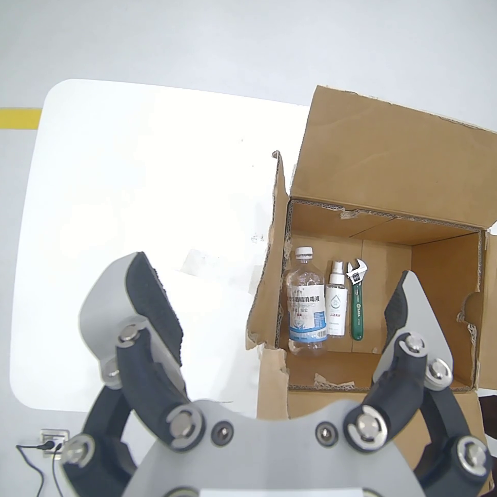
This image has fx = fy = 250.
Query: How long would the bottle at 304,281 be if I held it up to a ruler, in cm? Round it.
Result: 17 centimeters.
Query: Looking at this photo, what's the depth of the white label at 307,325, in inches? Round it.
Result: 15 inches.
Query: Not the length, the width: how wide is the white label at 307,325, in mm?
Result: 58 millimeters.
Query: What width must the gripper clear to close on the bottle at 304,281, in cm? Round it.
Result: 6 centimeters.
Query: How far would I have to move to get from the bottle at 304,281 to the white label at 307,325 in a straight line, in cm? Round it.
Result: 7 centimeters.
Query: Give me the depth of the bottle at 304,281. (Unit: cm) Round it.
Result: 40 centimeters.
